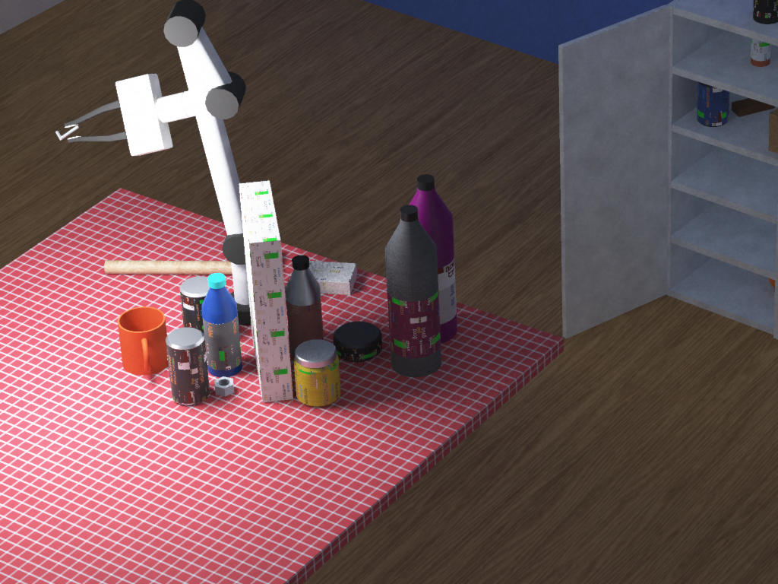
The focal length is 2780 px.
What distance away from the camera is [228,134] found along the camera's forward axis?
7438mm

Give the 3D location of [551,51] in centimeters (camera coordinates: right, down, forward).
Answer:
(44.8, -66.5, 768.2)

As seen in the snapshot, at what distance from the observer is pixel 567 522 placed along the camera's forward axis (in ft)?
19.47

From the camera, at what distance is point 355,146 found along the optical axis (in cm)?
735.0

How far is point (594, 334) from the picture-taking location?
257.52 inches

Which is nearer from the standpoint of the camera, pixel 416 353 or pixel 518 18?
pixel 416 353

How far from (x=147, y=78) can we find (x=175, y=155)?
259.6 centimetres

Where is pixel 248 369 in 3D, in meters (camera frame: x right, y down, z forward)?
(-0.245, 0.134, 4.840)

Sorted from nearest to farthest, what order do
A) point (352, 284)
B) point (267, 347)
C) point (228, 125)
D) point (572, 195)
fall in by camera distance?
point (267, 347), point (352, 284), point (572, 195), point (228, 125)

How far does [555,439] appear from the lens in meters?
6.19

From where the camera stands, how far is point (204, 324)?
478.0 centimetres

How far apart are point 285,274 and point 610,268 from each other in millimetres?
1583

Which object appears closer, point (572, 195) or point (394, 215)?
point (572, 195)

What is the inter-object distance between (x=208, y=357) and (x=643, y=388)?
1771 mm

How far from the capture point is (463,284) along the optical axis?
22.147 ft

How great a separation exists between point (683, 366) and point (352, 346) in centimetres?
175.1

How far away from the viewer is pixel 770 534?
19.241 ft
